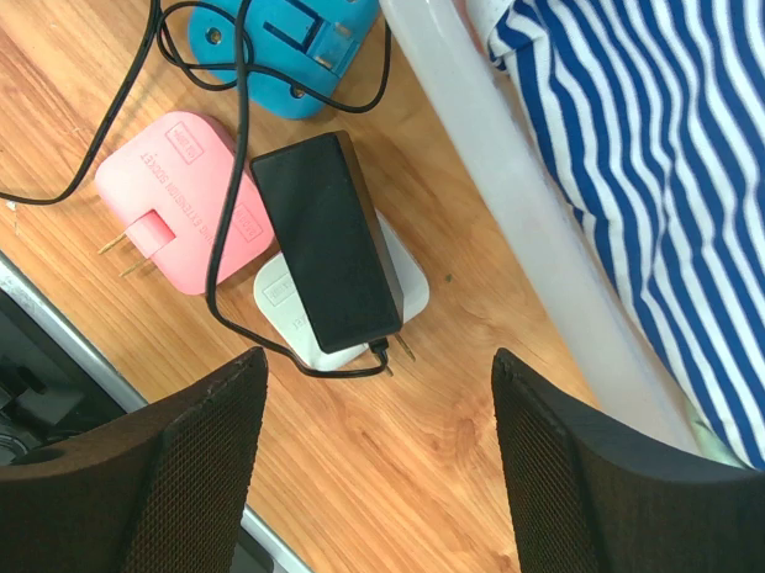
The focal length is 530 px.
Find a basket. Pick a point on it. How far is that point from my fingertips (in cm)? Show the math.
Where the fingertips would meet: at (378, 360), depth ≈ 14.9 cm
Basket: at (486, 152), depth ≈ 12.4 cm
Forward = object depth - fingertip depth = 12.4 - 14.9 = -2.5 cm
Right of the fingertips ≈ 2.6 cm
Down from the fingertips ≈ -5.2 cm
Total distance = sqrt(forward^2 + right^2 + down^2) = sqrt((-2.5)^2 + 2.6^2 + (-5.2)^2) = 6.3 cm
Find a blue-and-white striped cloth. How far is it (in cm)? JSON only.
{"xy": [721, 182], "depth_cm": 18.8}
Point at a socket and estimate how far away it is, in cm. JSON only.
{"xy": [283, 303], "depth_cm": 22.4}
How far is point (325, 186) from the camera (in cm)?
16.8
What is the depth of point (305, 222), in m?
0.171
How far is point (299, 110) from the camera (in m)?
0.204
